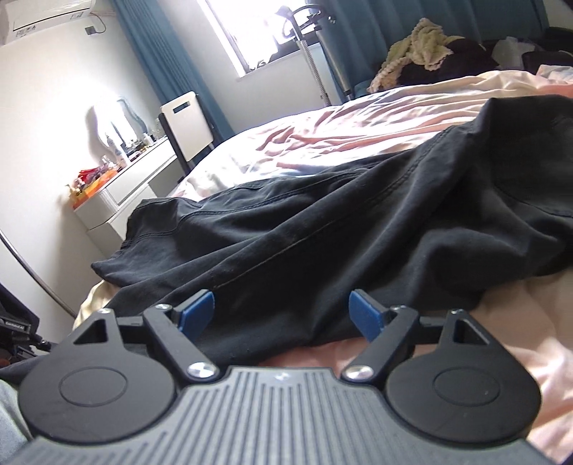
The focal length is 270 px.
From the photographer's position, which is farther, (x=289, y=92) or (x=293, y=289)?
(x=289, y=92)

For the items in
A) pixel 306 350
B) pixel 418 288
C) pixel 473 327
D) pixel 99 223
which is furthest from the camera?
pixel 99 223

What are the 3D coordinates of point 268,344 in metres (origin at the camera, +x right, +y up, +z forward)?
(-0.010, -0.092, 0.202)

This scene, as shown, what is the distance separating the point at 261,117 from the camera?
1926 millimetres

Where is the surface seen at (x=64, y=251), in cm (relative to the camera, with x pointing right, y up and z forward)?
(-125.2, -12.4, 117.2)

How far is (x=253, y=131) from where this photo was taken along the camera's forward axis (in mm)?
790

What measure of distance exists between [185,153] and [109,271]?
41.49 inches

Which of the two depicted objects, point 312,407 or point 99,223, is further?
point 99,223

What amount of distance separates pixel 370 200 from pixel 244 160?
1.512 ft

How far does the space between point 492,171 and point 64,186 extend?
72.04 inches

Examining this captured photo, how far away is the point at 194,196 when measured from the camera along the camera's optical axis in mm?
608

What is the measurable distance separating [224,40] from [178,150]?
1.08 metres

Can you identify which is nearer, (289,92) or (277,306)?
(277,306)

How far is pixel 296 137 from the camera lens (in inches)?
24.64

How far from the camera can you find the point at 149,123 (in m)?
1.78

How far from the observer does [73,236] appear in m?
1.23

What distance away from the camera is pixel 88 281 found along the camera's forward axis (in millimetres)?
1268

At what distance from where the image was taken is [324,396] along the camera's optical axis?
1.91 inches

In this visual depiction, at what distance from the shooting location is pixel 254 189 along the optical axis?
0.45 metres

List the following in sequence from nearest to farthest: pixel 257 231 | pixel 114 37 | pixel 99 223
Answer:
1. pixel 257 231
2. pixel 99 223
3. pixel 114 37

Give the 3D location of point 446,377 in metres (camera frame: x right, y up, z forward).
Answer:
(0.040, -0.035, 0.047)

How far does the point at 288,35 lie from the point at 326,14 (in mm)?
341

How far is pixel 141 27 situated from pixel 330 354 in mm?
2431
